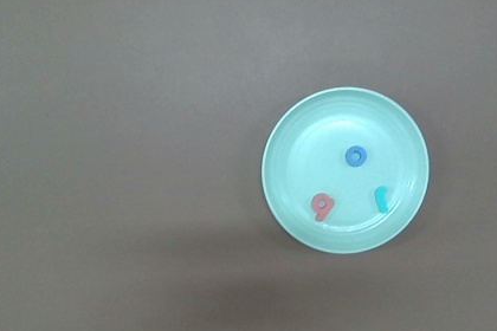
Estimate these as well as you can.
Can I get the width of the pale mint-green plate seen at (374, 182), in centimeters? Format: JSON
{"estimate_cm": 19.7}
